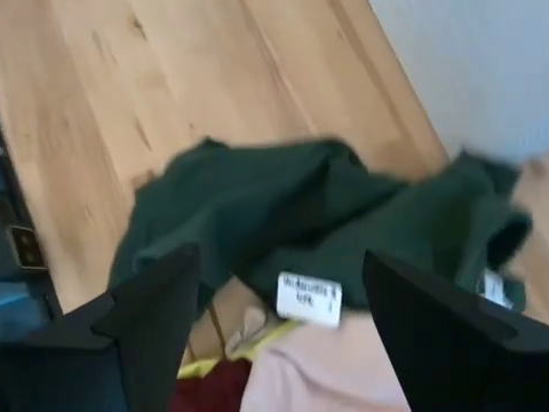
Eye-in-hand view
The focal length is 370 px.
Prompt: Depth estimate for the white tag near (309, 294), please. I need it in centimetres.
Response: Around 28.8 centimetres.

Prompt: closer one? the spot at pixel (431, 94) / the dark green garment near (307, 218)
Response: The dark green garment near (307, 218).

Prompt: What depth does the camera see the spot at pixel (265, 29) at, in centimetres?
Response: Around 43.8 centimetres.

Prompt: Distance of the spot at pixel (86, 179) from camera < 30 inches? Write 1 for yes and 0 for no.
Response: 1

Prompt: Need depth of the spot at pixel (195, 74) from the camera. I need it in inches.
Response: Around 16.3 inches.

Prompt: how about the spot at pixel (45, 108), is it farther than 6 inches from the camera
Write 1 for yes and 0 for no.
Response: 1

